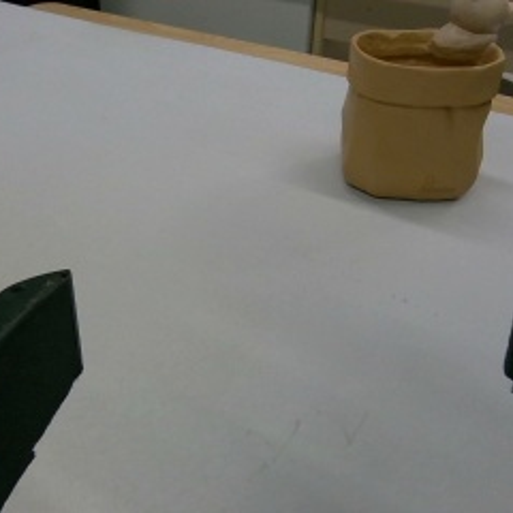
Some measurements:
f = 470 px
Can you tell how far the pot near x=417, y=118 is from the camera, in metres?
0.233
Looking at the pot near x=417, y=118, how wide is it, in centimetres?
7.0
